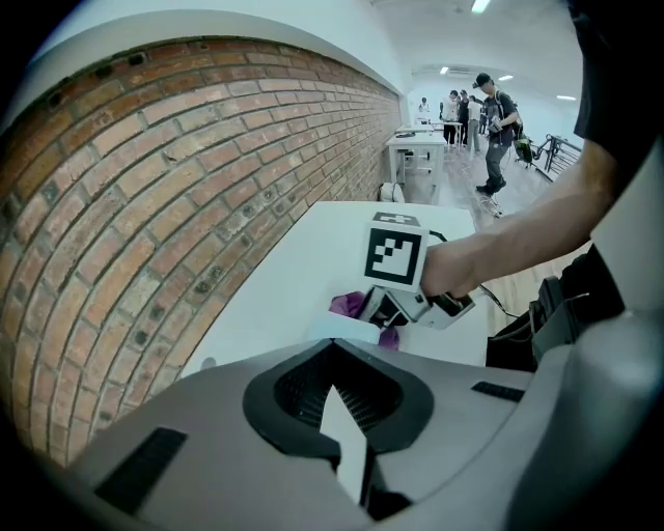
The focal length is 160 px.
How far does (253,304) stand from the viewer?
390mm

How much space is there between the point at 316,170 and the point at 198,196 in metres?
0.52

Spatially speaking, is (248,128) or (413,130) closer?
(248,128)

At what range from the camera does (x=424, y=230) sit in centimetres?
13.3

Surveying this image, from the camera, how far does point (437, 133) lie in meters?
1.39

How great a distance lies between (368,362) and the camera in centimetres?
7.0

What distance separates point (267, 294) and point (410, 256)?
36.9cm

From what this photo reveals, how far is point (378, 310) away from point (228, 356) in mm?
359

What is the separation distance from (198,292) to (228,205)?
0.25m

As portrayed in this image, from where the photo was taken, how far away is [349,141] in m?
0.86

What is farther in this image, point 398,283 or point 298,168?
point 298,168

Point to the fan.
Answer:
(348, 440)

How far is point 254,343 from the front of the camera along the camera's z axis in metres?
0.31

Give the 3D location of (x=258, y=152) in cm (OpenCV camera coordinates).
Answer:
(-22.1, -34.8, 40.7)

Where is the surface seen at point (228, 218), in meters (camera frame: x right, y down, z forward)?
(-0.278, -0.127, 0.383)

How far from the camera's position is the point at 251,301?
39.9cm

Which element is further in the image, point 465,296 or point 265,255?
point 265,255

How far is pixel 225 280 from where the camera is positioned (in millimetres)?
403
